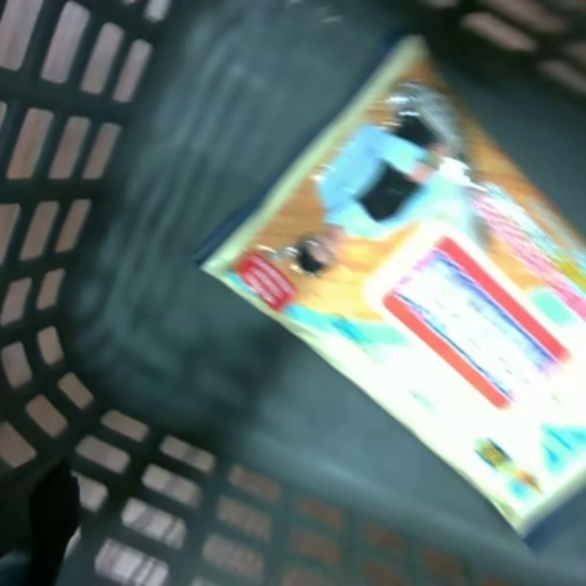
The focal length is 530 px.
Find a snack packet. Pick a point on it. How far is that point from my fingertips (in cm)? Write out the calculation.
Where the fingertips would meet: pixel (337, 481), depth ≈ 9.5 cm
Snack packet: pixel (404, 253), depth ≈ 24.2 cm
Ahead = object depth − fingertip depth = 24.2 − 9.5 = 14.7 cm
Right of the fingertips ≈ 2.9 cm
Down from the fingertips ≈ -5.2 cm
Straight-line distance = √(ahead² + right² + down²) = √(14.7² + 2.9² + (-5.2)²) = 15.9 cm
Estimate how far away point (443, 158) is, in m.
0.234
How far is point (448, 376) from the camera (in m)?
0.259
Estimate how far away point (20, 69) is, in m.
0.162
